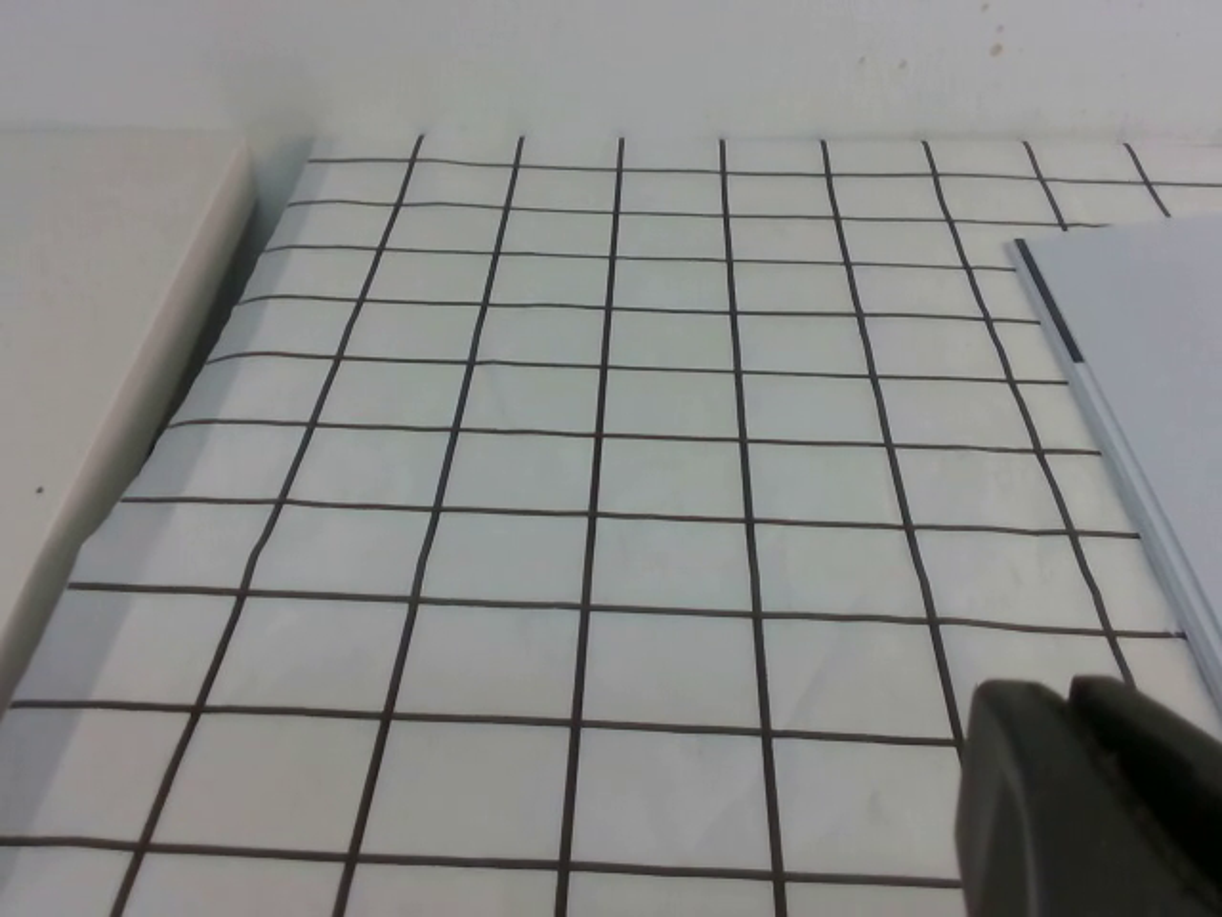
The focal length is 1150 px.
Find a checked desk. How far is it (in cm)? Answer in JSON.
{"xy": [575, 480], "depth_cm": 38.2}
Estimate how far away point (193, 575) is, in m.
0.350
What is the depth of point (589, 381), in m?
0.425
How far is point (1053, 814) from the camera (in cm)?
8.4
